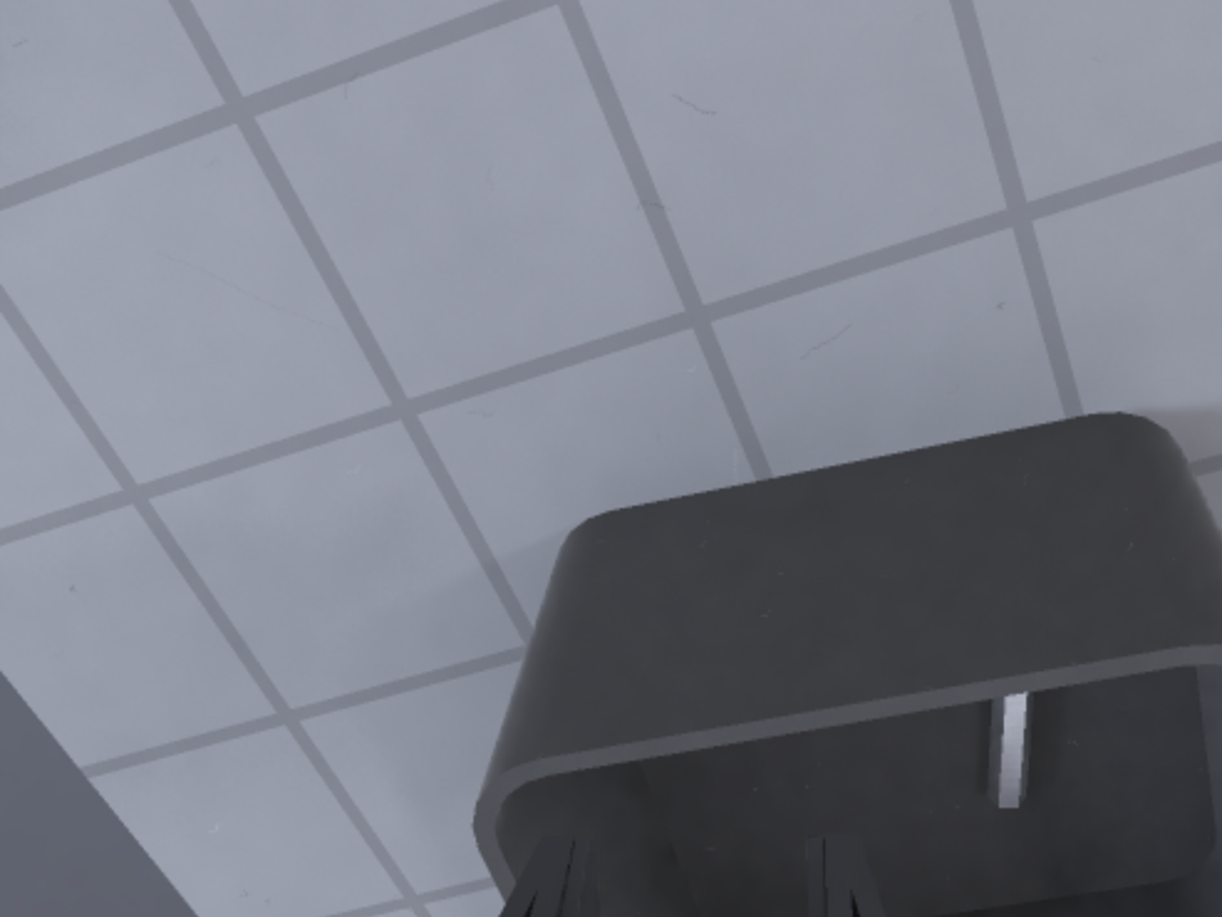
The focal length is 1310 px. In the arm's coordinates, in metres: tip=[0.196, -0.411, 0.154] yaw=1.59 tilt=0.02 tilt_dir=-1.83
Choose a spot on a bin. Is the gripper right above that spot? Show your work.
Bin: at (908, 610)
Going straight down, the gripper lands at: (761, 341)
Offset right in the image ≈ 0.024 m
Offset up in the image ≈ -0.021 m
Image right, in the arm's axes = (cos(yaw), sin(yaw)) = (cos(1.59), sin(1.59)) = (-0.019, 1.000)
Image up, in the arm's axes = (-sin(yaw), cos(yaw)) = (-1.000, -0.019)
Move = offset right × image right + offset up × image up = 0.024 × (-0.019, 1.000) + (-0.021) × (-1.000, -0.019) = (0.021, 0.024) m
New position = tip + move = (0.196, -0.411) + (0.021, 0.024) = (0.217, -0.387) m
Distance to move = √(0.021² + 0.024²) = 0.032 m
Lined up (within 0.02 m)? 0.032 ≥ 0.02, so no
